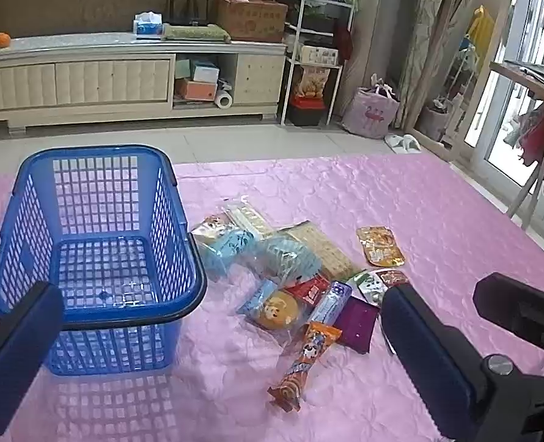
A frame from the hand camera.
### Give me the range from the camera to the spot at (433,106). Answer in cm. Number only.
223.8

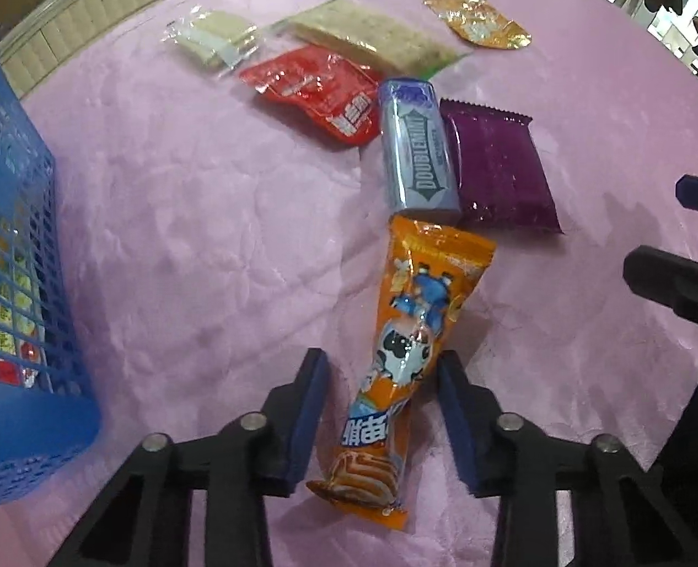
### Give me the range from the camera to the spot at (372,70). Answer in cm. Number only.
16.5

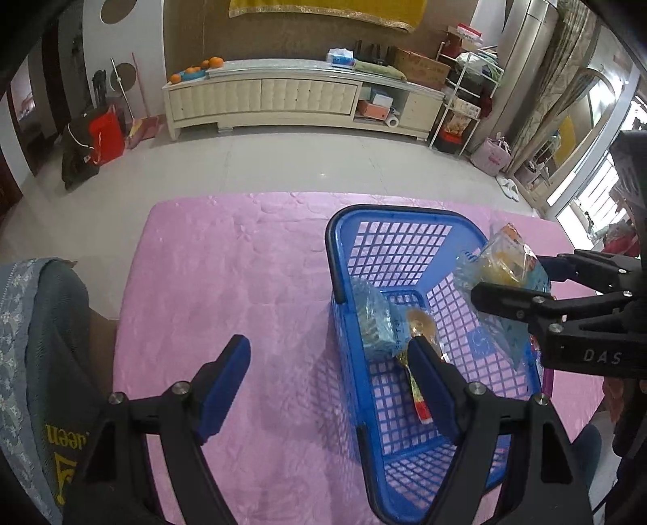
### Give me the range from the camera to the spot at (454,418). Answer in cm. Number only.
6.1

